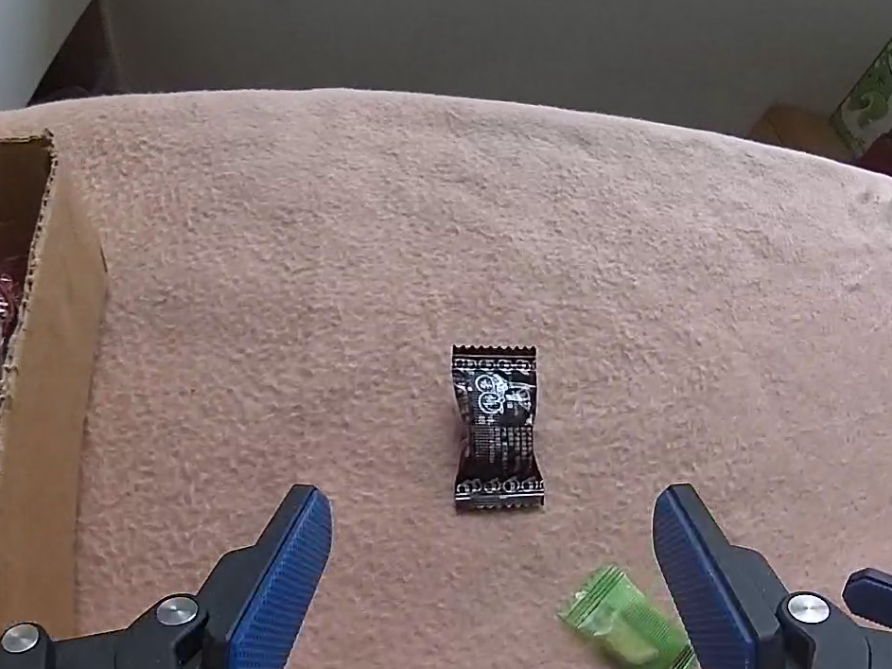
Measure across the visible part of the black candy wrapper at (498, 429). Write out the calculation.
True size ≈ 5.2 cm
Edge pixels: (497, 347), (499, 508)
Size in pixels = √((499 − 497)² + (508 − 347)²) = 161 px
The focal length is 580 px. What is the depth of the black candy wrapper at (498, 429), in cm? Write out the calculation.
Depth = focal length × true size / size in pixels = 580 × 5.2 / 161 = 18.7 cm
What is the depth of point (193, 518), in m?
0.150
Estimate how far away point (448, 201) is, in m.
0.228
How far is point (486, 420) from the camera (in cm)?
17.8
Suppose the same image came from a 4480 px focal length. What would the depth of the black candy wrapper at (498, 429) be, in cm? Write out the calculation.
Depth = focal length × true size / size in pixels = 4480 × 5.2 / 161 = 144.7 cm
